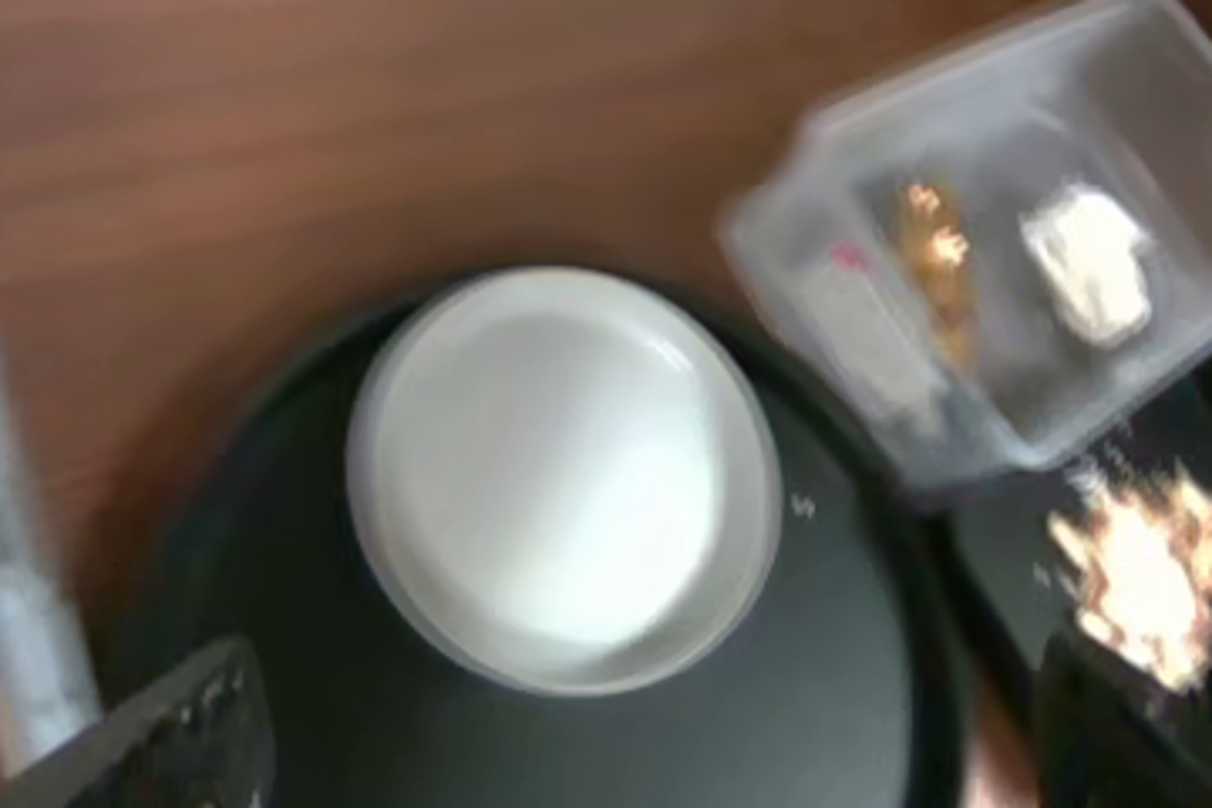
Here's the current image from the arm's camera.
Express, in the camera's frame, the shift needed to bring the bowl at pixel (563,452) to the location of the black tray at pixel (742,789): left/right, up/down, forward/back.
A: right by 0.08 meters, then up by 0.14 meters, then back by 0.02 meters
B: left by 0.08 meters, then down by 0.14 meters, then back by 0.02 meters
C: right by 0.08 meters, then down by 0.14 meters, then back by 0.02 meters
D: left by 0.08 meters, then up by 0.14 meters, then back by 0.02 meters
Answer: C
Is the width of the bowl at pixel (563,452) greater than 0.4 meters?
A: Yes
B: No
Answer: B
